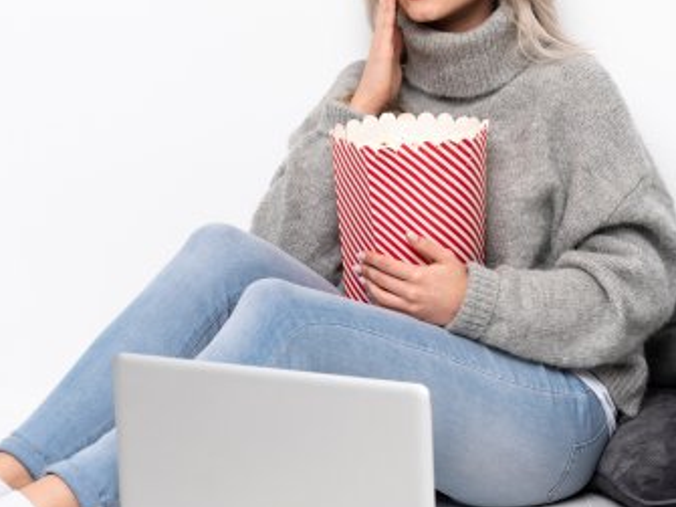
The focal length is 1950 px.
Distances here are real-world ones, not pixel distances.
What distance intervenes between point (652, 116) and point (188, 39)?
2.28 ft

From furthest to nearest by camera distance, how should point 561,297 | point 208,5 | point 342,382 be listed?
point 208,5, point 561,297, point 342,382

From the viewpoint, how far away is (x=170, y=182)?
2943 millimetres

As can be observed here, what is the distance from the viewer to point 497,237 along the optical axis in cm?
254

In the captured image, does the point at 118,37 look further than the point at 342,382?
Yes

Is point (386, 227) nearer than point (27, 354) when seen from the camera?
Yes

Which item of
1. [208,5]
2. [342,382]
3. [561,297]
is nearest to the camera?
[342,382]

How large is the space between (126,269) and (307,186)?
44 centimetres

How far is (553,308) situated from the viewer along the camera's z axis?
2365mm

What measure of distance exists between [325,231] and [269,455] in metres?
0.76

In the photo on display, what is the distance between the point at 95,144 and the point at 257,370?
3.55ft

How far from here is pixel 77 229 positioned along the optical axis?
2970mm

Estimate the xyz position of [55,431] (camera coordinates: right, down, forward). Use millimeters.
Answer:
(-325, 204, 2269)

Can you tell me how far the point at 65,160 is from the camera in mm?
2953

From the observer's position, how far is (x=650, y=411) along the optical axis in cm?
252

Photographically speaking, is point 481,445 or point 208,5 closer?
point 481,445

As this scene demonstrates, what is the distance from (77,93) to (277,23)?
320 millimetres

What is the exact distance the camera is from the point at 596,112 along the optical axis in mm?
2533

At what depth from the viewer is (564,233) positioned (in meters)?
2.50

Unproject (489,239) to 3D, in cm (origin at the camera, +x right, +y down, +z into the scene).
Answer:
(20, -2, 255)

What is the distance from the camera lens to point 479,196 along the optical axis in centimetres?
243

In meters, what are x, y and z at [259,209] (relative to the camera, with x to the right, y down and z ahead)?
(-0.11, -0.06, 2.72)

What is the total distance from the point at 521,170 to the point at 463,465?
40 centimetres
